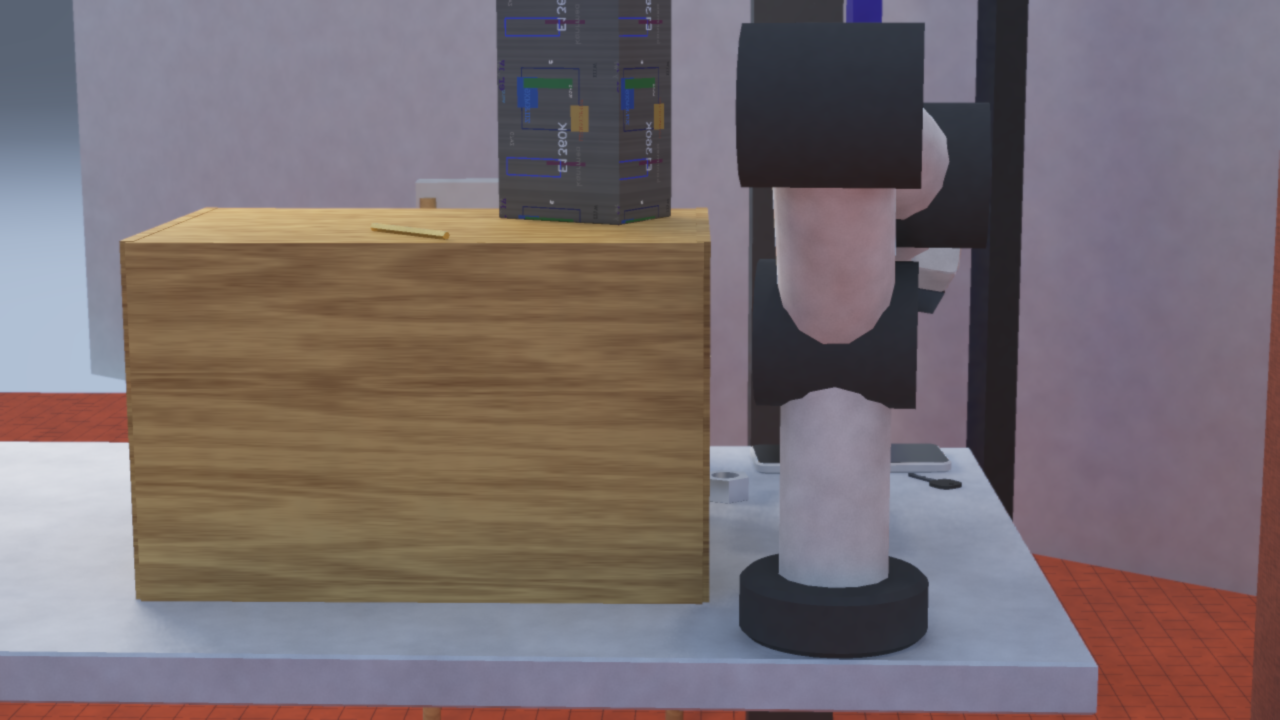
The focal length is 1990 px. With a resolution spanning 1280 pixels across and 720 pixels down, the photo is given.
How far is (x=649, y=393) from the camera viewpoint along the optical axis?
1177 mm

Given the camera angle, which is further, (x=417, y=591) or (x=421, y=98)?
(x=421, y=98)

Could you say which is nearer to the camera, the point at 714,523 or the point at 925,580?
the point at 925,580

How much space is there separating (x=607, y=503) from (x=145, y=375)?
28.5 centimetres

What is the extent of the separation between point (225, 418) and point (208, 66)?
4800 mm

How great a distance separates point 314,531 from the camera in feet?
3.924

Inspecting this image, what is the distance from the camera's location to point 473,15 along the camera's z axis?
5075 mm

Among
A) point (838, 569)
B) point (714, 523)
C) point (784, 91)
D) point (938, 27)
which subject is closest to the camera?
point (784, 91)

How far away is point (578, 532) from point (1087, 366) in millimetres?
3038

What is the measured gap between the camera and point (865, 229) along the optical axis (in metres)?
1.014

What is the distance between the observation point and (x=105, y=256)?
6248 mm

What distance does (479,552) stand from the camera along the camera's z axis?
119.6 cm

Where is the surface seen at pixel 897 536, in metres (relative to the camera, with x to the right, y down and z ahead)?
(0.175, 0.120, 1.354)

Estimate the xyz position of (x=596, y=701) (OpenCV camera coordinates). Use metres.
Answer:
(-0.024, 0.189, 1.101)

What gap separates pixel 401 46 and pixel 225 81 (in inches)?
29.57

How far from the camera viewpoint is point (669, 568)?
1.195 m

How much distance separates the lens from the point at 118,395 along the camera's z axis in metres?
6.016

